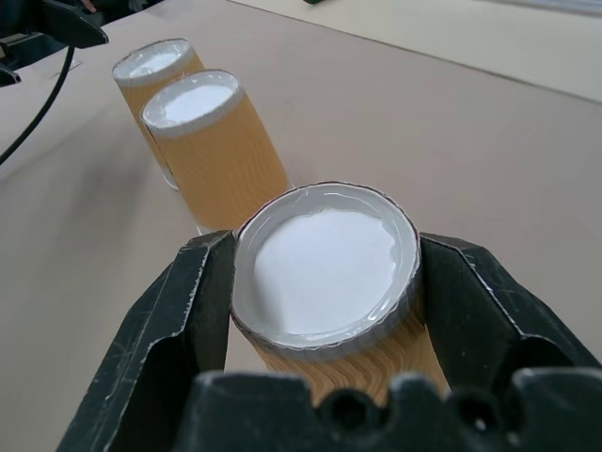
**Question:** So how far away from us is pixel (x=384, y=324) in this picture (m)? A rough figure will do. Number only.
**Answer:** 0.08

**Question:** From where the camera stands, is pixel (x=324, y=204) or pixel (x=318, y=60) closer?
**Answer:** pixel (x=324, y=204)

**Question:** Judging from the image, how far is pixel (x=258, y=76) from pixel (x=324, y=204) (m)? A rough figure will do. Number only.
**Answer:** 0.31

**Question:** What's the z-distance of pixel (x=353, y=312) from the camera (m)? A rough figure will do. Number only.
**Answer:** 0.08

